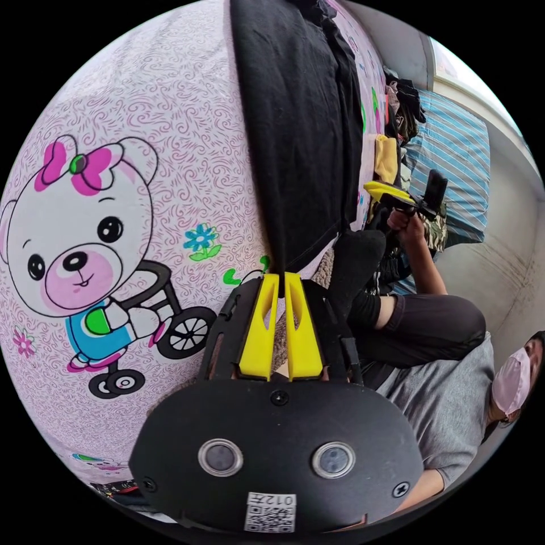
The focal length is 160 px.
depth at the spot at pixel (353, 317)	31.3 centimeters.
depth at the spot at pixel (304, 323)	8.3 centimeters.
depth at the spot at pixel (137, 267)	7.3 centimeters.
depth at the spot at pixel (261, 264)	16.5 centimeters.
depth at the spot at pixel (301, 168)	14.2 centimeters.
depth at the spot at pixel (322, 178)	17.9 centimeters.
